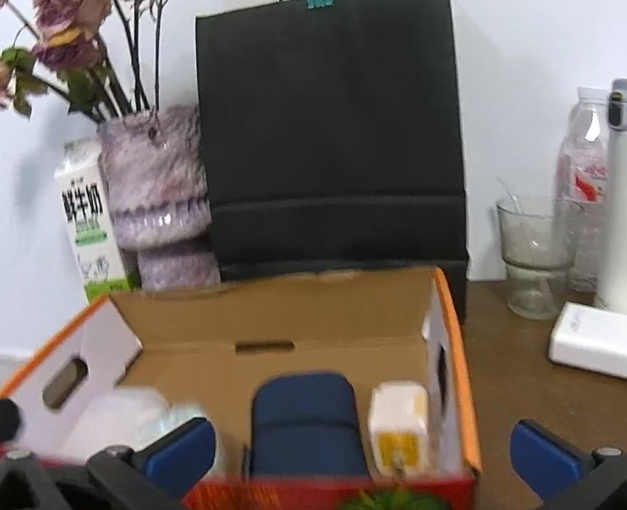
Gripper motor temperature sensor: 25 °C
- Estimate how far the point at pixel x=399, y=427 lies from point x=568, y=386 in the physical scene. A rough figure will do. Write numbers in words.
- sixteen centimetres
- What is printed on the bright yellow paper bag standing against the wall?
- The bag-like item standing against the wall is black, not bright yellow, and no print is visible on it.
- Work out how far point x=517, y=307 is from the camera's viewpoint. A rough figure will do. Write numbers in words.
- forty-two centimetres
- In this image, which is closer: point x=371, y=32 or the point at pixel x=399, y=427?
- the point at pixel x=399, y=427
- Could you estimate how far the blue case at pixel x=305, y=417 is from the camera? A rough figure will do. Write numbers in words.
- twenty-seven centimetres
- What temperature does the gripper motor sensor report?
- 25 °C
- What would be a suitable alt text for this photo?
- An open cardboard box holding a few items sits on a brown table in front of a vase of flowers, a milk carton and a drinking glass.
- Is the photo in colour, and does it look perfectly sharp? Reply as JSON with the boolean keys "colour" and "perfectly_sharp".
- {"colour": true, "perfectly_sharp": false}
